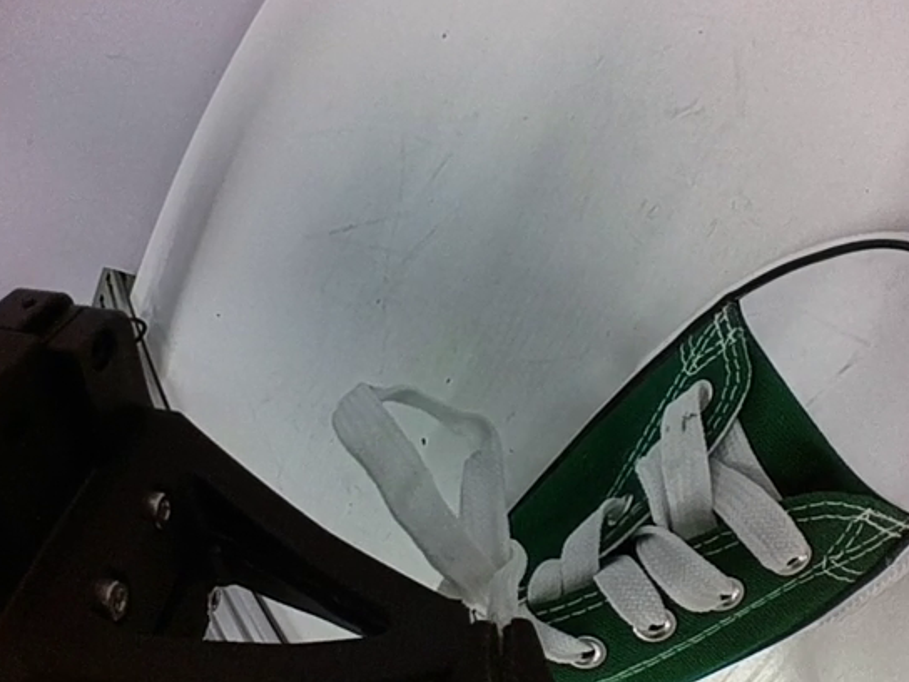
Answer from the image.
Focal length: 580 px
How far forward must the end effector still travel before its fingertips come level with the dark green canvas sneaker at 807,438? 31 millimeters
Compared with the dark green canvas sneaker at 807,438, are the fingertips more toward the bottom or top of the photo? Bottom
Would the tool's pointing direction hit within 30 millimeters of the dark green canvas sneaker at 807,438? No
